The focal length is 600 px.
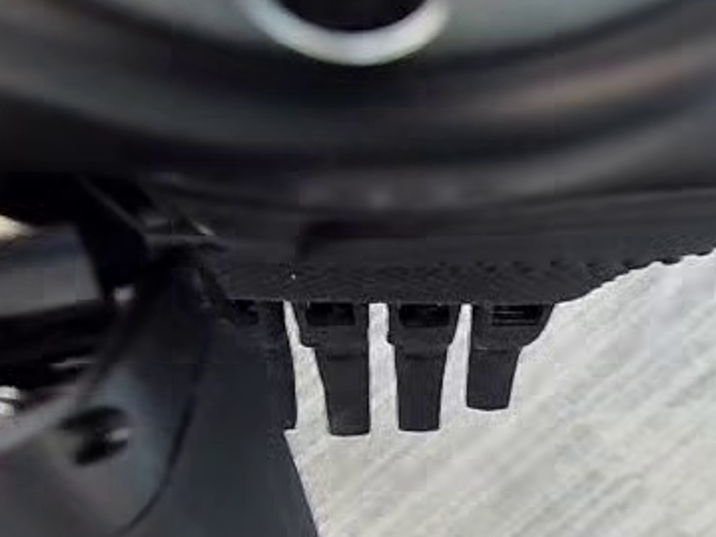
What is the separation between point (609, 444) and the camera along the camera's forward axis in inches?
23.25

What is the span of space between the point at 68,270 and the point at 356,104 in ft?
0.092

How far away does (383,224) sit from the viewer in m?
0.064

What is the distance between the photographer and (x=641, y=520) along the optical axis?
1.845 feet

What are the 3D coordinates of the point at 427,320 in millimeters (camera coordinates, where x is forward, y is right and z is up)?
(148, 17, -13)

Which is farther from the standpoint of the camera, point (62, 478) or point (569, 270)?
point (569, 270)

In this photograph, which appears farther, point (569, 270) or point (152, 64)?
point (569, 270)

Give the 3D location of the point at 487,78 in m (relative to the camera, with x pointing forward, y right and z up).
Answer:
(0.053, 0.011, 0.016)

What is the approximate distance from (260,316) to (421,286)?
0.033m

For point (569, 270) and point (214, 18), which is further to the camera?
point (569, 270)

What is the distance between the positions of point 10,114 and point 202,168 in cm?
1.5

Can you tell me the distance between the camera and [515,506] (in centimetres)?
60.6

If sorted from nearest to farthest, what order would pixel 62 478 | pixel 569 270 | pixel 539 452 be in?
pixel 62 478
pixel 569 270
pixel 539 452

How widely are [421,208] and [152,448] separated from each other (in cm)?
3.3

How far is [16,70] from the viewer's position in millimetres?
52

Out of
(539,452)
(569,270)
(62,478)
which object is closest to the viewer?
(62,478)

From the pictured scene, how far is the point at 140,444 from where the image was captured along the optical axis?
0.051 meters

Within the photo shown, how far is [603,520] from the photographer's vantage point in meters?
0.574

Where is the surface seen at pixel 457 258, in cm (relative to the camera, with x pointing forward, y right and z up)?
(7.4, 1.2, 0.1)

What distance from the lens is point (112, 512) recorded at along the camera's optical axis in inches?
1.94

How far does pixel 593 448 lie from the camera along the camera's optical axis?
23.41 inches

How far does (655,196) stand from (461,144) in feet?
0.076

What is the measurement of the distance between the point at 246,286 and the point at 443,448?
2.010 feet
